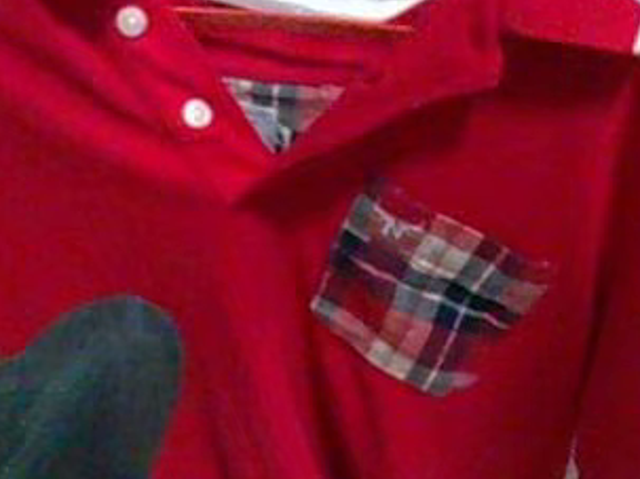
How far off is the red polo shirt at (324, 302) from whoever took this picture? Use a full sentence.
In camera coordinates, the red polo shirt at (324, 302) has a depth of 394 mm.

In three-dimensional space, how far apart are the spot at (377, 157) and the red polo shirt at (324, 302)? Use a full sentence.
The Euclidean distance from the spot at (377, 157) to the red polo shirt at (324, 302) measures 86 mm.

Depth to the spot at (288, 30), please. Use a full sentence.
The depth of the spot at (288, 30) is 339 mm.

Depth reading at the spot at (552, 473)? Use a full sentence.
The depth of the spot at (552, 473) is 444 mm.

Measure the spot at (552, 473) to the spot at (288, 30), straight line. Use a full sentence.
The 3D distance between the spot at (552, 473) and the spot at (288, 30) comes to 268 mm.

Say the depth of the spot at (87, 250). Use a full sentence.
The distance from the camera to the spot at (87, 250) is 378 mm.

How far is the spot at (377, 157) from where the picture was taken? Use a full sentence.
The distance from the camera to the spot at (377, 157) comes out to 338 mm.

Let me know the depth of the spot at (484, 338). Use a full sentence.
The spot at (484, 338) lies at roughly 382 mm from the camera.

